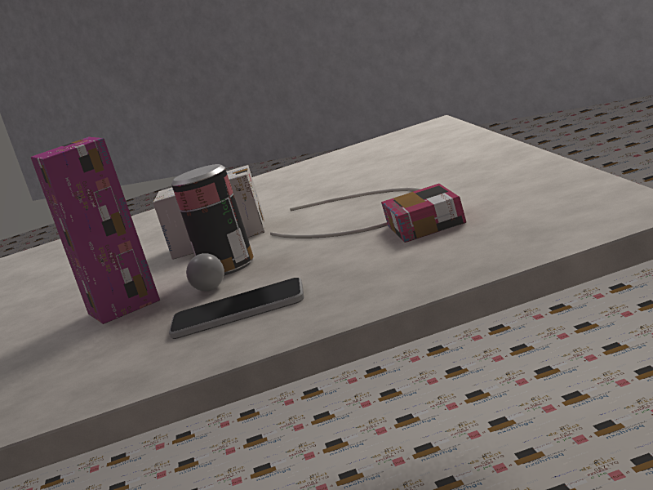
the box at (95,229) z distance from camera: 1.22 m.
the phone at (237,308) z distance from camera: 1.11 m.
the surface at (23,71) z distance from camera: 6.36 m.
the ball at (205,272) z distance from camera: 1.21 m.
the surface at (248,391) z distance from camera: 0.97 m.
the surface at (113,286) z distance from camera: 1.23 m.
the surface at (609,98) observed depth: 4.61 m.
